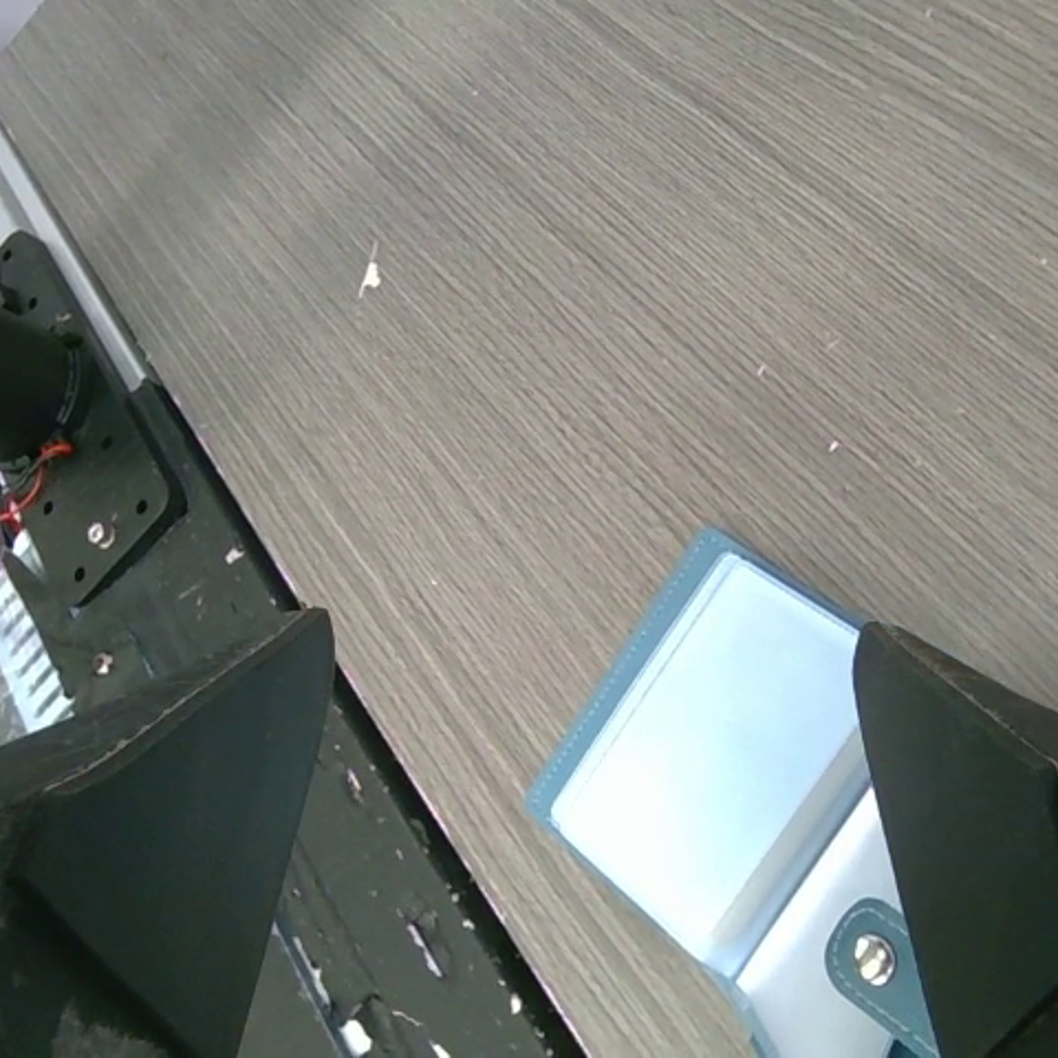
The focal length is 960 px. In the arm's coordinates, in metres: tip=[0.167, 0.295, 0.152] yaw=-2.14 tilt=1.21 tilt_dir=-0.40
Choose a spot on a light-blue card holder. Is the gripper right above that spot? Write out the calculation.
Light-blue card holder: pixel (704, 781)
Spot straight below the gripper: (780, 717)
Gap right in the picture: about -0.023 m
Gap up in the picture: about -0.017 m
Picture right, in the arm's axes = (cos(yaw), sin(yaw)) = (cos(-2.14), sin(-2.14)) = (-0.539, -0.842)
Picture up, in the arm's axes = (-sin(yaw), cos(yaw)) = (0.842, -0.539)
Move = gap right * picture right + gap up * picture up = -0.023 * (-0.539, -0.842) + (-0.017) * (0.842, -0.539) = (-0.002, 0.029) m
Goal = tip + move = (0.167, 0.295) + (-0.002, 0.029) = (0.165, 0.324) m
Distance to move = sqrt((-0.002)^2 + 0.029^2) = 0.029 m
Lined up (within 0.02 m)? 0.029 >= 0.02, so no
